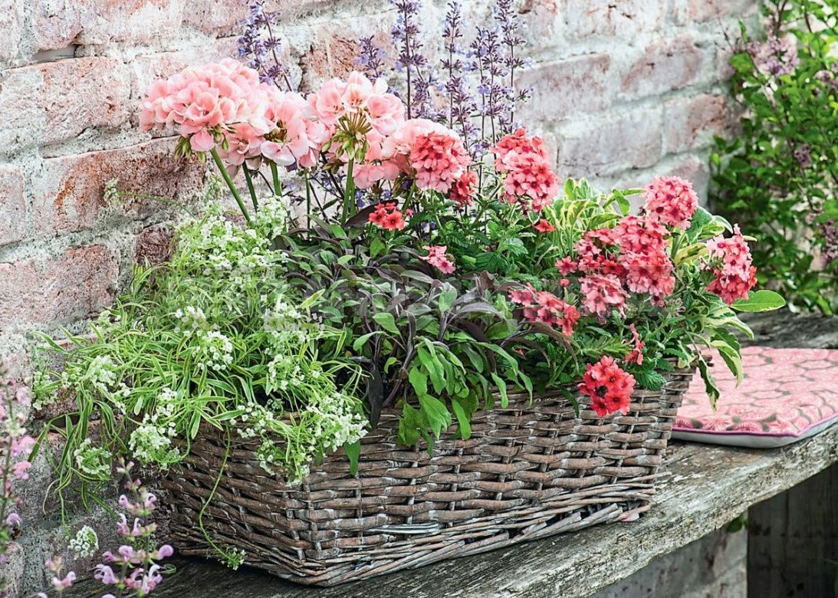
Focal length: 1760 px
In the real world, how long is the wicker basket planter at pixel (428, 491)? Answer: 0.46 meters.
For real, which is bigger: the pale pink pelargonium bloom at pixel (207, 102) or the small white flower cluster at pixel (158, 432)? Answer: The pale pink pelargonium bloom.
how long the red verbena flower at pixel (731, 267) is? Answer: 0.07 meters.
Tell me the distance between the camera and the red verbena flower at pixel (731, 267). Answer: 1.64 meters.
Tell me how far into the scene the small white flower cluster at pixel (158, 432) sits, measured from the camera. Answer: 1.51 meters.
